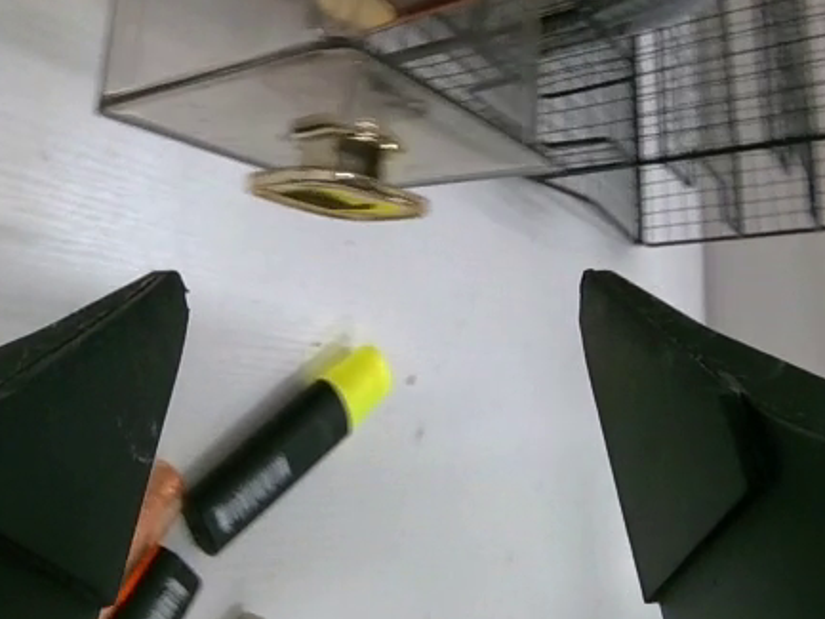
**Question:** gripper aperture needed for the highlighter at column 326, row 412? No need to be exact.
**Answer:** 24 millimetres

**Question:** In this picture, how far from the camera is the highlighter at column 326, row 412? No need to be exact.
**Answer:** 287 millimetres

